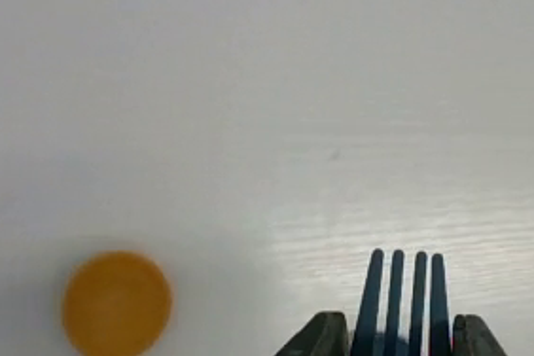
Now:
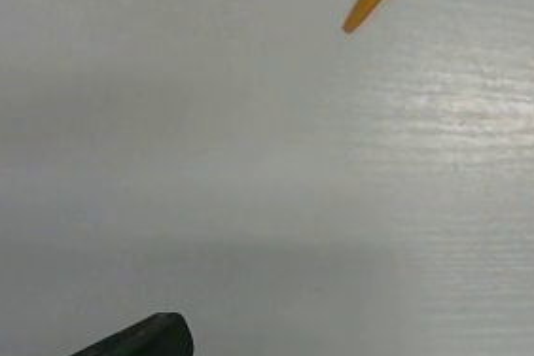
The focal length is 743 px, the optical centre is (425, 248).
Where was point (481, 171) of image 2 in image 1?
out of view
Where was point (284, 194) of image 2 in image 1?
out of view
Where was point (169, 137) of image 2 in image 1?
out of view
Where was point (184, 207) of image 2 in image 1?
out of view
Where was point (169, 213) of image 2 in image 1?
out of view
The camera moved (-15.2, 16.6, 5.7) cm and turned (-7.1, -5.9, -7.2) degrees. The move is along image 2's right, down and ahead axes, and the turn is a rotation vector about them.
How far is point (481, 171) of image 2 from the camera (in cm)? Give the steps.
Same point in image 1: out of view, so can't triangulate
Depth by eye ≈ 27.1 cm
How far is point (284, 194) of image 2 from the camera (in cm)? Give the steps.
Same point in image 1: out of view, so can't triangulate
Depth by eye ≈ 26.1 cm
